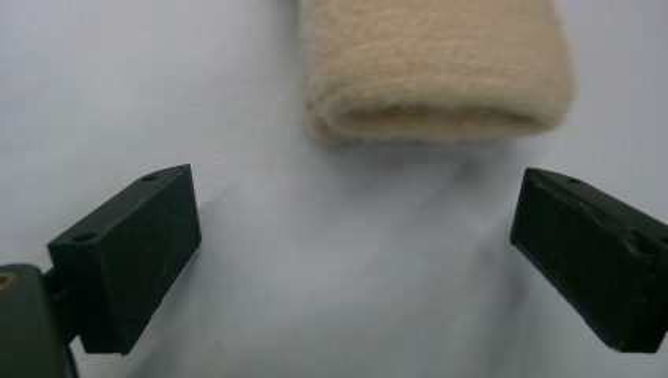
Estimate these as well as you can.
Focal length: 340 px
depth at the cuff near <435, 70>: 7.9 cm.
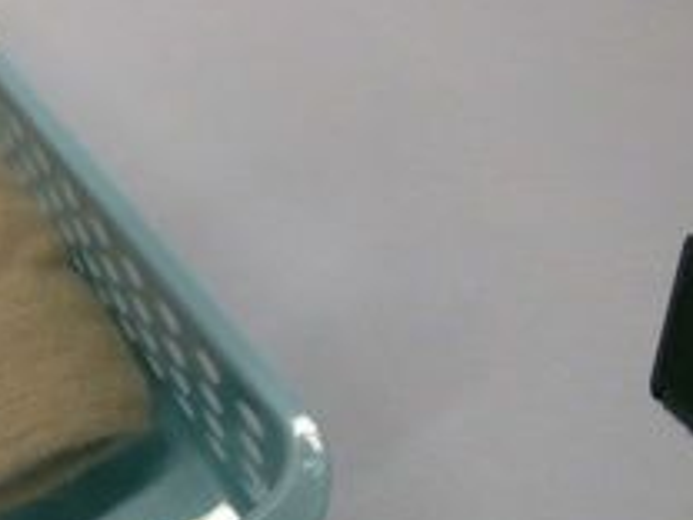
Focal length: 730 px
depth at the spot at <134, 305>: 17.6 cm.
